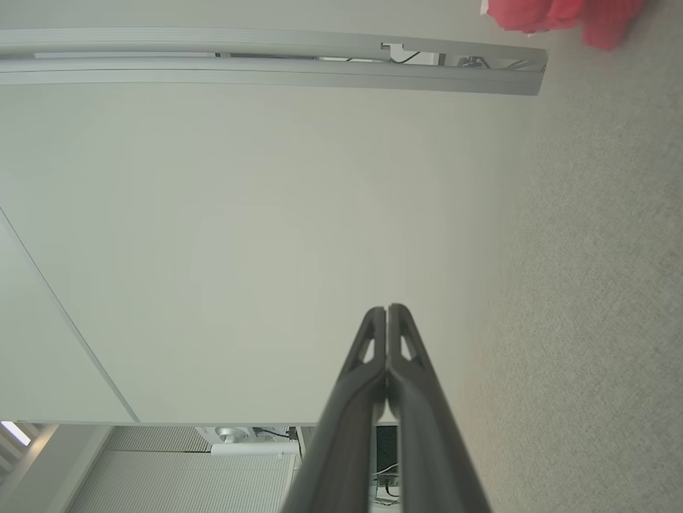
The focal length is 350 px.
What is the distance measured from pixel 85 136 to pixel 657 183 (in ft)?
2.651

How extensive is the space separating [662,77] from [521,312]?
7.78 inches

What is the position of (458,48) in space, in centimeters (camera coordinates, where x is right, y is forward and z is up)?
(18.2, 54.5, 32.4)

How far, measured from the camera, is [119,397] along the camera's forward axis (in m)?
1.040

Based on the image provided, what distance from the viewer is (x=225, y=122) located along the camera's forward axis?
25.03 inches

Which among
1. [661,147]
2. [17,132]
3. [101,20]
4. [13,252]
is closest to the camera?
[661,147]

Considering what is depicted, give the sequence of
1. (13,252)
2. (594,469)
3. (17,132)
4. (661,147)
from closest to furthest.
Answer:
1. (661,147)
2. (594,469)
3. (17,132)
4. (13,252)

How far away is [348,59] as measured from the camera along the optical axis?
0.577 meters

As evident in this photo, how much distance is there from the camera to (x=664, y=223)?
0.470 feet

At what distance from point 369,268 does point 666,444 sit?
25.25 inches

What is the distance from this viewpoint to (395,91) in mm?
584

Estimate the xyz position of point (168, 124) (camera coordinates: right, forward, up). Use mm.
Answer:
(-293, 645, 223)

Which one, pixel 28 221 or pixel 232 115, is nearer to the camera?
pixel 232 115

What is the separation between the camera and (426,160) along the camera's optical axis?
633 millimetres

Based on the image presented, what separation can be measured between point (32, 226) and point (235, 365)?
52.3 centimetres

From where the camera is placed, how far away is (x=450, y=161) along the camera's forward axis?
2.063 feet

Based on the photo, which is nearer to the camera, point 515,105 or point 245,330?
point 515,105

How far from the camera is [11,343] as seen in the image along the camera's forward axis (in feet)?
3.133

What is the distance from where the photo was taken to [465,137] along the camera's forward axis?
1.985ft

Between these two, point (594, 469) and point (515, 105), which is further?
point (515, 105)

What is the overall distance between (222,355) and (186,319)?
0.440ft

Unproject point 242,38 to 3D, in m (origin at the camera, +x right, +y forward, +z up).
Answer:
(-0.149, 0.569, 0.329)

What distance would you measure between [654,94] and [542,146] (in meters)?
0.137
